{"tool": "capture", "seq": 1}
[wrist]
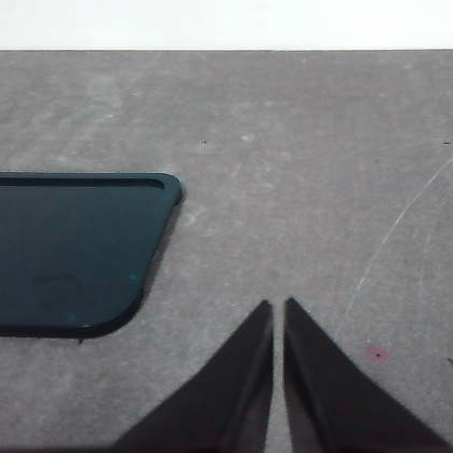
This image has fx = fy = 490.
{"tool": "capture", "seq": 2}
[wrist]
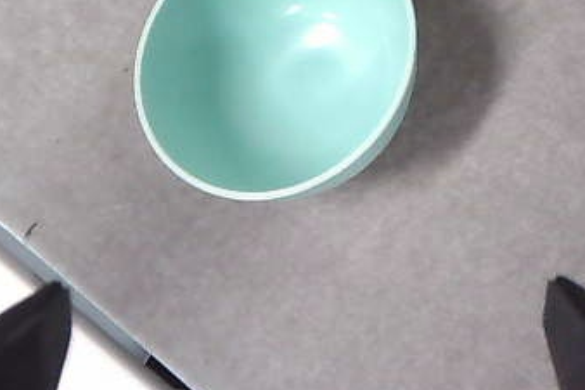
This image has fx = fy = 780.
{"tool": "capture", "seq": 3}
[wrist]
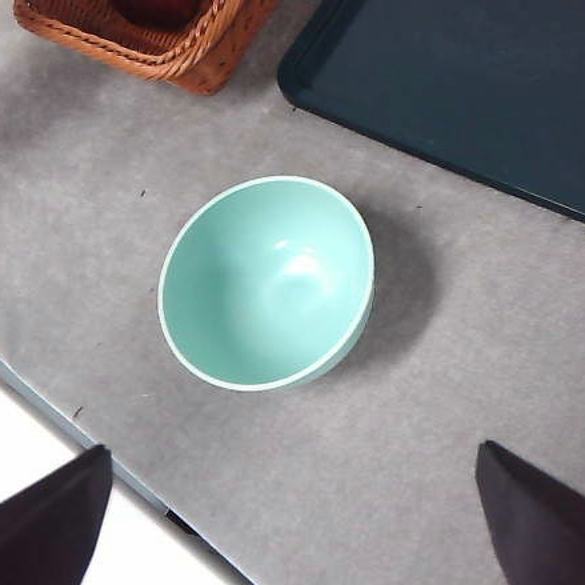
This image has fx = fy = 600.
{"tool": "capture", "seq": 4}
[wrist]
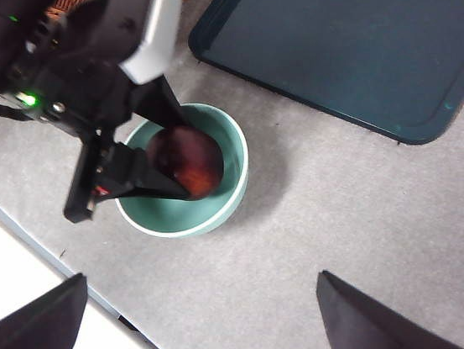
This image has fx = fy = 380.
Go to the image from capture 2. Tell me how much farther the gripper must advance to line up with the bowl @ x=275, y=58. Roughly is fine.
25 cm.
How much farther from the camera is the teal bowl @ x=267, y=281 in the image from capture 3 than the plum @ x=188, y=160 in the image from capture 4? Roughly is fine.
8 cm.
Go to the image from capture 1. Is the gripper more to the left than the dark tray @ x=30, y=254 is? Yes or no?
No.
